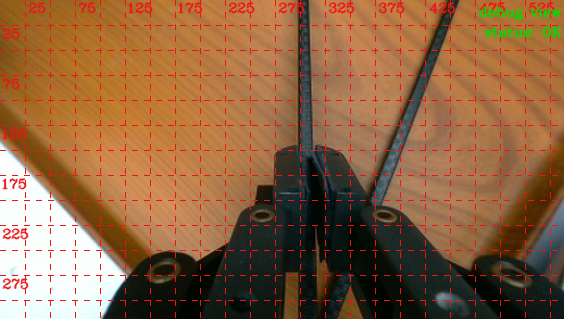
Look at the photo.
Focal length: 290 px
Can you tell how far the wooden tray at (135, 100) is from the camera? About 132 mm.
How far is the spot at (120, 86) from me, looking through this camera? Around 134 mm.
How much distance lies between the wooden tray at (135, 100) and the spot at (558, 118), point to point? roughly 190 mm
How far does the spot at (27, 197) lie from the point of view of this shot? 124 mm from the camera.
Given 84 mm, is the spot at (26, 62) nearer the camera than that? No
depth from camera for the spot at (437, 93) Roughly 131 mm from the viewpoint.
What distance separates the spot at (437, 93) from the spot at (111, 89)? 151 mm or so.
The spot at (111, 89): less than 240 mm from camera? Yes
